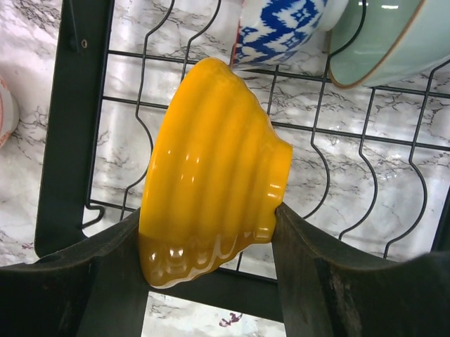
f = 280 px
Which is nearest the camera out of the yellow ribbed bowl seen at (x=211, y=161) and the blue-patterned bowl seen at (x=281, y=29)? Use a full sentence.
Comparing the yellow ribbed bowl seen at (x=211, y=161) and the blue-patterned bowl seen at (x=281, y=29), the smaller distance from the camera belongs to the yellow ribbed bowl.
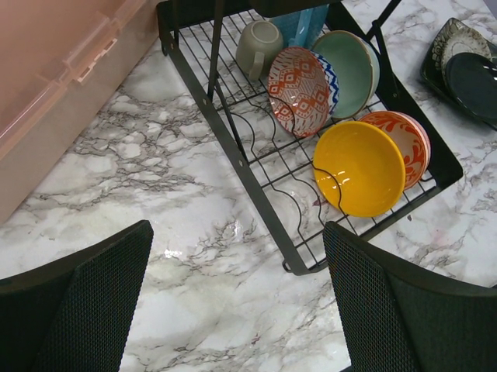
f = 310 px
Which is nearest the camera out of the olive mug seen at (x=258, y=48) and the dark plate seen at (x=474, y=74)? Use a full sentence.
Comparing the olive mug seen at (x=258, y=48) and the dark plate seen at (x=474, y=74), the smaller distance from the camera belongs to the olive mug.
